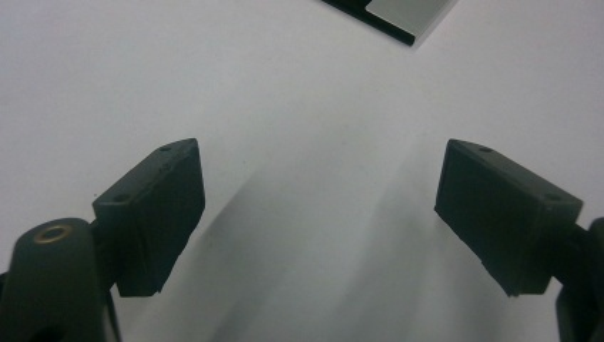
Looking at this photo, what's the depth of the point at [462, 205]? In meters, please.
Maybe 0.082 m.
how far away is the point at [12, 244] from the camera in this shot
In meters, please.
I'd estimate 0.101 m.
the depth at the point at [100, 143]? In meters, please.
That's 0.119 m.
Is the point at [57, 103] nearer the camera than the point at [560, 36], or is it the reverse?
That would be the point at [57, 103].
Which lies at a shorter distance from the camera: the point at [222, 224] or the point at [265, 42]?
The point at [222, 224], by the look of it.
